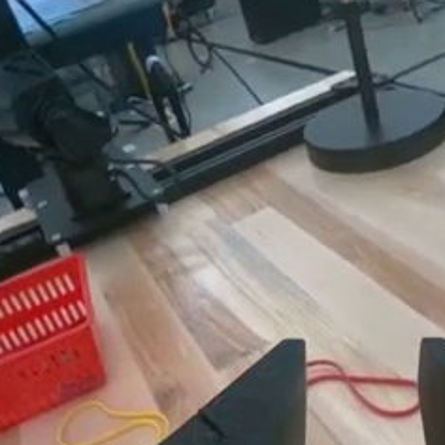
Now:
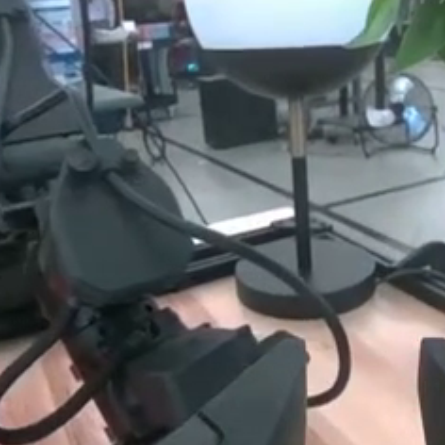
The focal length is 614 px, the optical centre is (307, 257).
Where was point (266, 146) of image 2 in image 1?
[314, 30]
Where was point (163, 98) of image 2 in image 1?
[200, 2]
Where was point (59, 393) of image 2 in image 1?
[157, 272]
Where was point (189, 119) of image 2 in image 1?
[230, 19]
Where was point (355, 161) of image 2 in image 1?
[408, 28]
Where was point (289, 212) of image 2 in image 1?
[349, 73]
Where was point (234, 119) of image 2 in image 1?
[275, 8]
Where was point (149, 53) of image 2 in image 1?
out of view
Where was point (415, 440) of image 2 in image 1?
out of view
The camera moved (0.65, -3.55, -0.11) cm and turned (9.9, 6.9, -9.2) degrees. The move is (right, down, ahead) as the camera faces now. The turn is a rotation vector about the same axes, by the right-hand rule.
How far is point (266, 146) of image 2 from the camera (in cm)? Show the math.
Same point in image 1: (314, 30)
Lens distortion: small
With the camera's turn undone = (314, 30) rotated by (-9.9, -6.9, 9.2) degrees = (268, 142)
Disparity in y = 142 − 146 = -4 px, too small to triangulate
Depth by eye ≈ 504.6 cm
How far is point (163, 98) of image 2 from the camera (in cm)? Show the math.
Same point in image 1: (200, 2)
Lens distortion: small
With the camera's turn undone = (200, 2) rotated by (-9.9, -6.9, 9.2) degrees = (163, 95)
Disparity in y = 95 − 98 = -3 px, too small to triangulate
Depth by eye ≈ 561.1 cm
